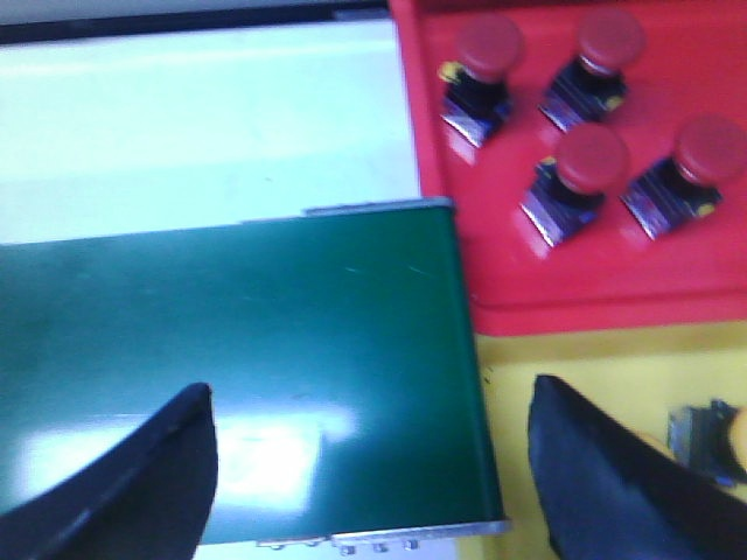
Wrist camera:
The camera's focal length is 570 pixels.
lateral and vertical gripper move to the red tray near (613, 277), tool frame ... right: 14.6 centimeters, down: 6.1 centimeters
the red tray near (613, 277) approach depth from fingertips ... 23.6 centimeters
